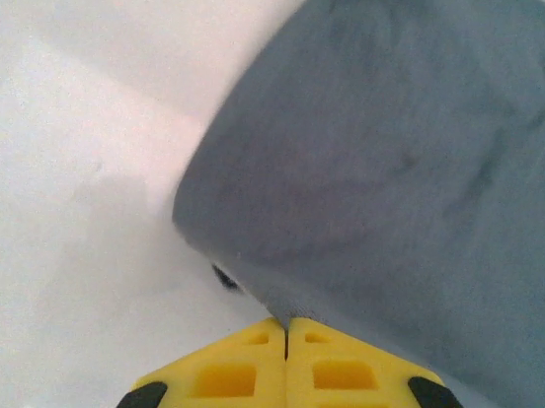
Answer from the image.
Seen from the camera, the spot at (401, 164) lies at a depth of 255 mm.
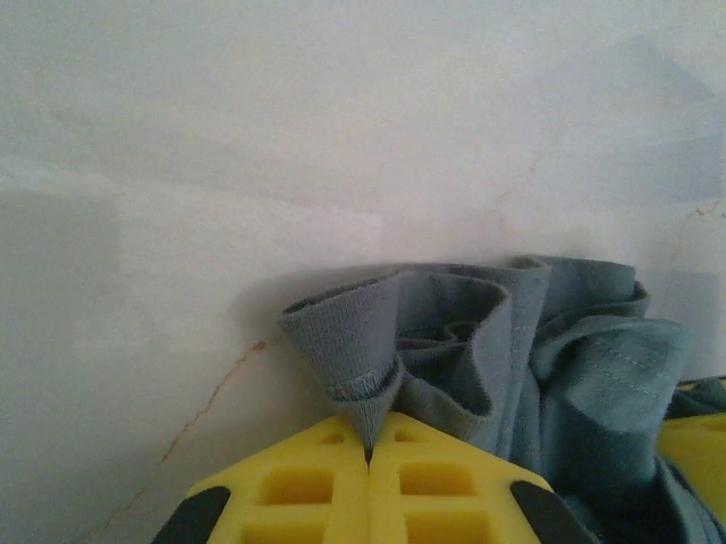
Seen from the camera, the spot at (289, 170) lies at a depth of 92 mm.
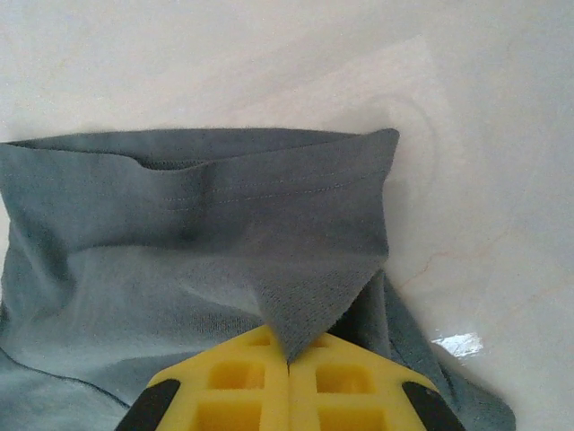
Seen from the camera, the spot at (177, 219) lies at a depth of 173 mm.
